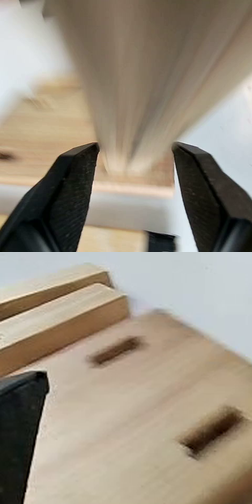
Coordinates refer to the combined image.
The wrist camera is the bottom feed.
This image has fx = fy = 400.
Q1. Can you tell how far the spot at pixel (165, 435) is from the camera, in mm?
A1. I'd say 187 mm.

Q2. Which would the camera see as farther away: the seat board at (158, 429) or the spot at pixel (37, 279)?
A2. The spot at pixel (37, 279), by depth.

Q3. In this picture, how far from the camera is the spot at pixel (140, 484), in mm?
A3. The spot at pixel (140, 484) sits about 169 mm away.

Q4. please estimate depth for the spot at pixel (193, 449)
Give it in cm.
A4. That's 17.9 cm.

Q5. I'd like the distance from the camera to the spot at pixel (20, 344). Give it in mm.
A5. Around 269 mm.

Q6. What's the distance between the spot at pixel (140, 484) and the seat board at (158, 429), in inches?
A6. Around 1.3 in.

